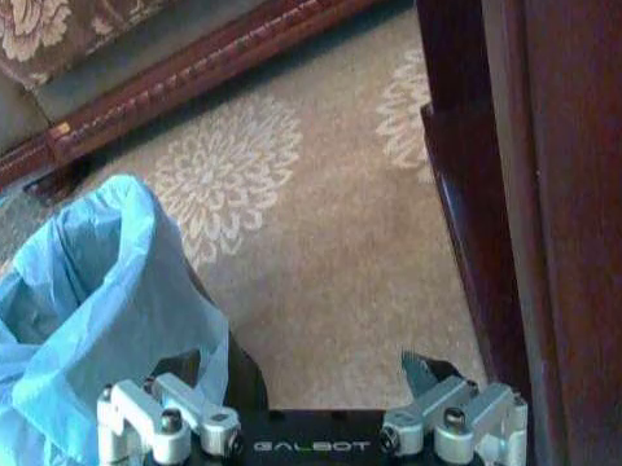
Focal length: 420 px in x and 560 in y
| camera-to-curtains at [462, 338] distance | Curtains not found |
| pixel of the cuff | No cuff visible |
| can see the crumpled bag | Y |
